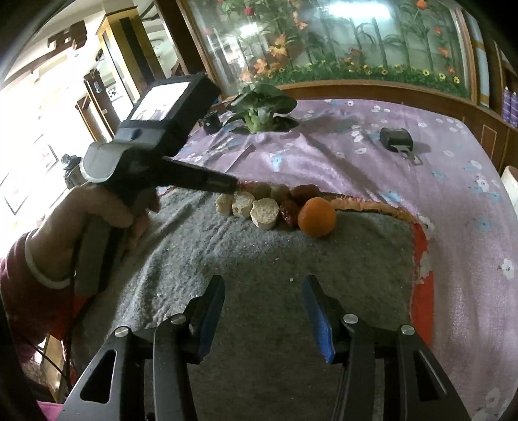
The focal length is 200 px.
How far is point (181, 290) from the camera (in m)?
0.18
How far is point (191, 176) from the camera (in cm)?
14.4
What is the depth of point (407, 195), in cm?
18.0
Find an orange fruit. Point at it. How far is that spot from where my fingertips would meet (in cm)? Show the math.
Where the fingertips would meet: pixel (262, 285), depth ≈ 12.9 cm
Orange fruit: pixel (317, 215), depth ≈ 15.9 cm
Forward = object depth - fingertip depth = 15.9 - 12.9 = 3.0 cm
Right of the fingertips ≈ 4.5 cm
Down from the fingertips ≈ -4.9 cm
Distance = √(forward² + right² + down²) = √(3.0² + 4.5² + (-4.9)²) = 7.3 cm
